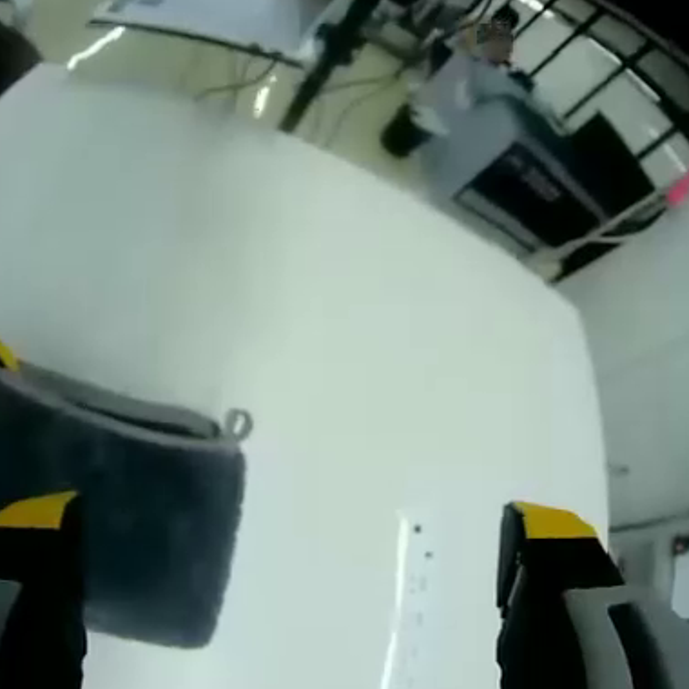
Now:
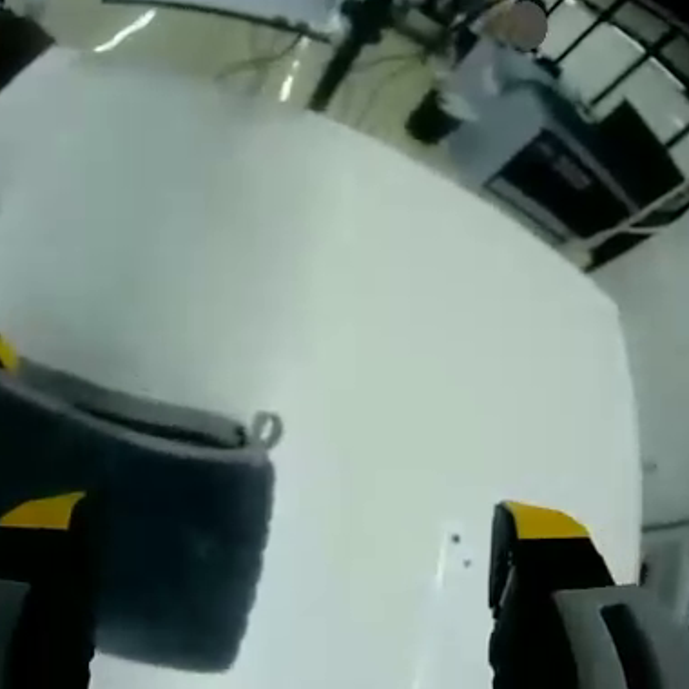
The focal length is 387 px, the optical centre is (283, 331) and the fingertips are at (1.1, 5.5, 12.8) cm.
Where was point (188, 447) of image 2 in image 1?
[167, 437]
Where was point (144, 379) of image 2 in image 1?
[124, 377]
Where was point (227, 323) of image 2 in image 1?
[201, 327]
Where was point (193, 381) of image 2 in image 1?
[169, 379]
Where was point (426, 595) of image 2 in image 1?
[392, 584]
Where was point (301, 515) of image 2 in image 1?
[273, 504]
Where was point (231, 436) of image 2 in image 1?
[205, 428]
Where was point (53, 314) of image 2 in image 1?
[42, 317]
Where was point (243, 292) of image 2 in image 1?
[216, 300]
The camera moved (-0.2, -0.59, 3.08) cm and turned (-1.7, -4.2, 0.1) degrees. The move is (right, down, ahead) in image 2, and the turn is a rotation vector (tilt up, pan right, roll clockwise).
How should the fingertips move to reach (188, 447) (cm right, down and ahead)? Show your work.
Same point in image 1: (167, 437)
Lens distortion: small
Without the rotation = (167, 437) rotated by (1.7, 4.2, -0.1) degrees = (198, 423)
Shift in y = 423 - 447 = -24 px
Pixels from centre = 423 - 331 = 92 px
Depth = (focal length * move down - pixels from centre * move ahead) / shift = (387 * (-0.59) - 92 * 3.08) / (-24) = (-228.33 - 283.36) / (-24) = -511.69 / (-24) = 21.3 cm
Right of the camera ≈ -5.6 cm
Down from the camera ≈ 6.7 cm
Offset = (right, down, depth) - fingertips = (-5.6, 6.7, 21.3) - (1.1, 5.5, 12.8) = (-6.7, 1.2, 8.5) cm
Between the fingers? no
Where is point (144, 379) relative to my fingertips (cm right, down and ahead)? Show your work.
Same point in image 1: (124, 377)
Lens distortion: too large to triangulate
Depth ≈ 26.2 cm
Right of the camera ≈ -10.0 cm
Down from the camera ≈ 3.4 cm
Offset = (right, down, depth) - fingertips = (-10.0, 3.4, 26.2) - (1.1, 5.5, 12.8) = (-11.1, -2.1, 13.4) cm
Between the fingers? no
